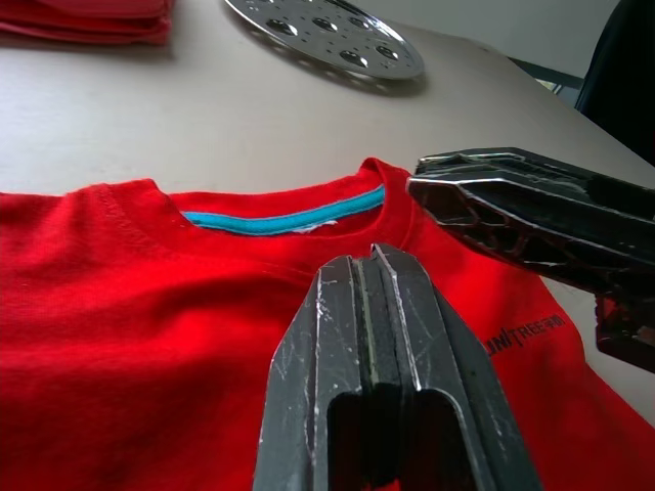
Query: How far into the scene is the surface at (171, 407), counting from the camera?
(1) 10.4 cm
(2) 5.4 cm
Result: 1
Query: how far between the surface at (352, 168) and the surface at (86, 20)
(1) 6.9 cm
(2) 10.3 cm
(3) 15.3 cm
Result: 3
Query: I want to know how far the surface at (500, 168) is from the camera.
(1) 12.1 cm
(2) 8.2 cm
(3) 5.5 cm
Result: 1
